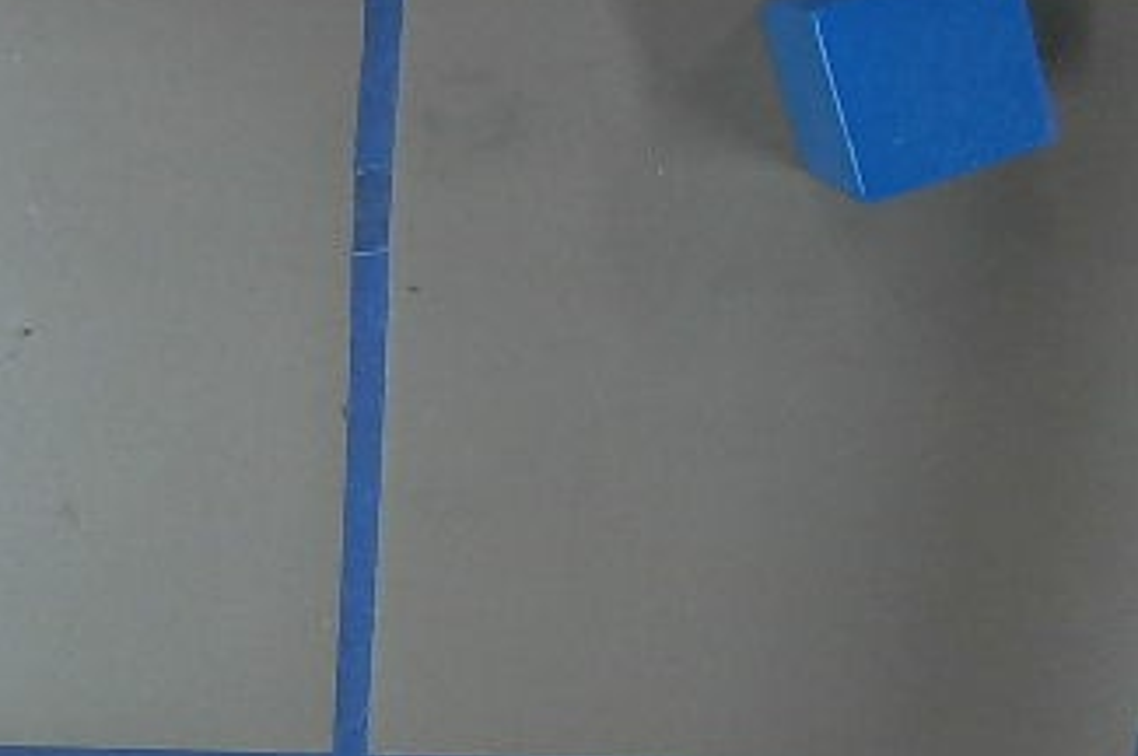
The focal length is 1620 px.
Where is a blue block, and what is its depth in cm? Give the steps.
Location: (908, 71)
Edges: (787, 111), (1030, 31)
Size in pixels = sqrt((1030 - 787)^2 + (111 - 31)^2) = 256 px
Real size: about 6.2 cm
Distance = focal length * real size / size in pixels = 1620 * 6.2 / 256 = 39.2 cm
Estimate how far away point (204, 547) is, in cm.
46.1
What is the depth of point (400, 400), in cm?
45.3
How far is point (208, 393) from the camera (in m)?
0.451
